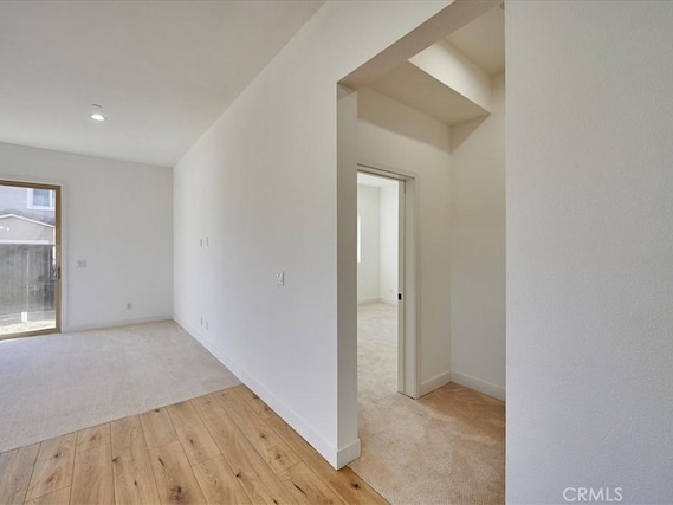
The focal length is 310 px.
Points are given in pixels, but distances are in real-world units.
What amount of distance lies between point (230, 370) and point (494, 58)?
3.85 metres

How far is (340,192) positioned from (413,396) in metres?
2.01

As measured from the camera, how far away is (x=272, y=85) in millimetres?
2499

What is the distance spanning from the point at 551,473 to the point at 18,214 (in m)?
6.57

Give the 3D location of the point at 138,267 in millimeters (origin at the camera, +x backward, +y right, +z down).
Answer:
(-5434, -3485, 273)

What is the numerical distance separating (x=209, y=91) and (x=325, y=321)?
2512mm

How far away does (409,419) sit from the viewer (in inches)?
94.9

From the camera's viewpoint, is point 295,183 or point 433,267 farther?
point 433,267

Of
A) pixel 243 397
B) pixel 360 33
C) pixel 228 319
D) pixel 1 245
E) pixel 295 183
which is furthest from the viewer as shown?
pixel 1 245

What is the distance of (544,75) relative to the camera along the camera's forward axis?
1.03 metres

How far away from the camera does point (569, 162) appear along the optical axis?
0.97 meters

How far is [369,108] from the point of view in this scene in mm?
2482

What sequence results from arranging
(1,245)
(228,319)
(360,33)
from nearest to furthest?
(360,33)
(228,319)
(1,245)

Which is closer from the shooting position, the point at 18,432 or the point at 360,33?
the point at 360,33

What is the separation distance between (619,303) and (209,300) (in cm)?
389

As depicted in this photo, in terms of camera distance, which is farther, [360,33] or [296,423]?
[296,423]

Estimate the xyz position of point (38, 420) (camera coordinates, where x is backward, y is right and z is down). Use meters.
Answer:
(-2.36, -2.28, 1.29)

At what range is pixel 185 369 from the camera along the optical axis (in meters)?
3.36

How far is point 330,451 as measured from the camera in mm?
1888

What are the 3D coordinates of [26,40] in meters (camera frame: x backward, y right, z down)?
(-2.19, -2.20, -1.50)

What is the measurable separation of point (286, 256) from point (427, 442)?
163 cm

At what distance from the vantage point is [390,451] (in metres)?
2.01

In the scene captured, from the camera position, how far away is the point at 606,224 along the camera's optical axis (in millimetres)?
901
